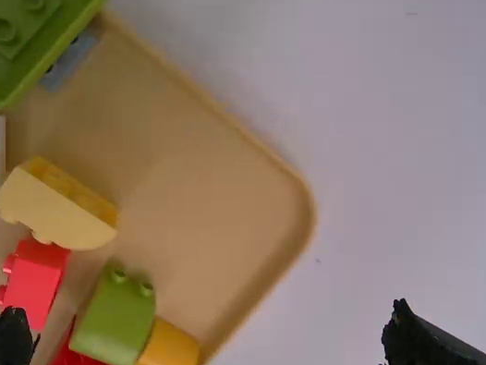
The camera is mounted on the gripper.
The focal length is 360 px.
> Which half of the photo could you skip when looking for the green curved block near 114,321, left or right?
right
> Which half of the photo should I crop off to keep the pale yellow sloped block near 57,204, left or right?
right
